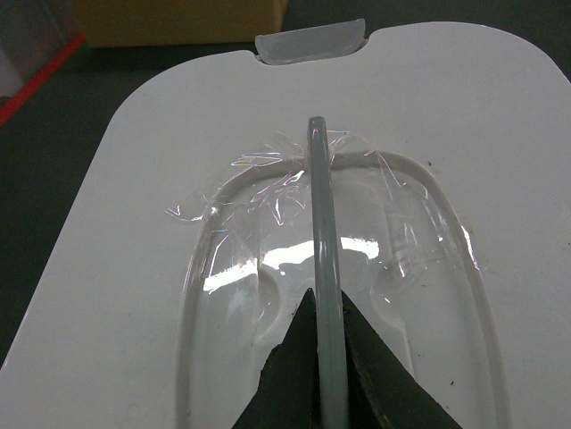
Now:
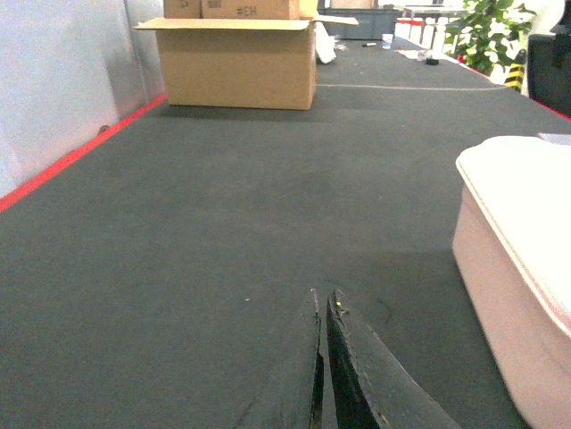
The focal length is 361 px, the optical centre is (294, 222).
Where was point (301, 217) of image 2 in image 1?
hidden
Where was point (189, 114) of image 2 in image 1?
[118, 64]
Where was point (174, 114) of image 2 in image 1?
[97, 66]
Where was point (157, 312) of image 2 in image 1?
out of view
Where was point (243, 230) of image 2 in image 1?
hidden
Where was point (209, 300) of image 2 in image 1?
out of view
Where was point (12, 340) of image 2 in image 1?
out of view
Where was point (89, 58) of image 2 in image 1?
out of view
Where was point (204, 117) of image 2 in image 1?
[137, 68]
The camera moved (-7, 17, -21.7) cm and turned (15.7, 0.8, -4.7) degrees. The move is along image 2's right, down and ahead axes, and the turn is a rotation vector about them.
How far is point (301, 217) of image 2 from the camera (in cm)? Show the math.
Same point in image 1: hidden, so can't triangulate
Depth by eye ≈ 59.7 cm
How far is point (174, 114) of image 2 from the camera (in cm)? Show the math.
Same point in image 1: (97, 66)
Lens distortion: small
With the camera's turn undone = (97, 66) rotated by (-15.7, -0.8, 4.7) degrees = (115, 158)
Parallax in x = 115 − 174 = -59 px
Pixels from centre = 115 − 294 = -179 px
Depth = (focal length × move right − pixels from centre × move ahead) ÷ parallax = (361 × (-7) − (-179) × (-21.7)) ÷ (-59) = (-2527 − 3884.3) ÷ (-59) = -6411.3 ÷ (-59) = 108.7 cm
